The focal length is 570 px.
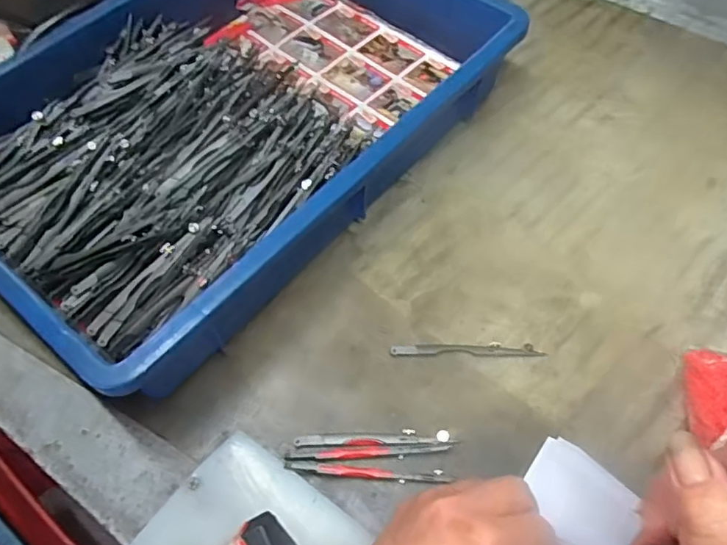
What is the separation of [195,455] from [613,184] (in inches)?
15.37

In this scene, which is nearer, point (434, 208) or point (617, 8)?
point (434, 208)

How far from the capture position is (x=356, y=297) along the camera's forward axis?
42.6 centimetres

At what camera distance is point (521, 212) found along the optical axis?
469mm

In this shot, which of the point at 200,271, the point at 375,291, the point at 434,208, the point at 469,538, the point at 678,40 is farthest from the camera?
the point at 678,40

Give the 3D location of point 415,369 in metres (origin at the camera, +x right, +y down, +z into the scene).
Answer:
(0.038, 0.069, 0.400)

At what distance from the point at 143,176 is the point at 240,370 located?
157 mm

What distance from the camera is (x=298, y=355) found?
0.40 metres

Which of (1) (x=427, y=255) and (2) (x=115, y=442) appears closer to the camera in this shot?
(2) (x=115, y=442)

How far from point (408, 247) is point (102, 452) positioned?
0.26 metres

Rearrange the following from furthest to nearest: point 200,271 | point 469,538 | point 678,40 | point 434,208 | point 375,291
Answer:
point 678,40, point 434,208, point 375,291, point 200,271, point 469,538

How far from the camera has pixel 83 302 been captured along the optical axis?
396mm

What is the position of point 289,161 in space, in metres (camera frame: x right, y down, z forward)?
(-0.054, -0.081, 0.429)

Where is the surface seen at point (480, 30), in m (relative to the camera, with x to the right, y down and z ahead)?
(0.103, -0.210, 0.502)

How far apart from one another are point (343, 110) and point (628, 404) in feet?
1.11

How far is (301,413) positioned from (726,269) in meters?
0.34

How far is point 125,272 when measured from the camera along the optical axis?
1.280 feet

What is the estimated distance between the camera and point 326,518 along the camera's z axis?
33.9 centimetres

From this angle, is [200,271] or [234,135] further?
[234,135]

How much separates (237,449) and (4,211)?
0.24 meters

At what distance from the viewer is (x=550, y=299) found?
42.5 cm

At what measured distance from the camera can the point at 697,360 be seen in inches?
15.03

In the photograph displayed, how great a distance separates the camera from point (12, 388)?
1.301 ft
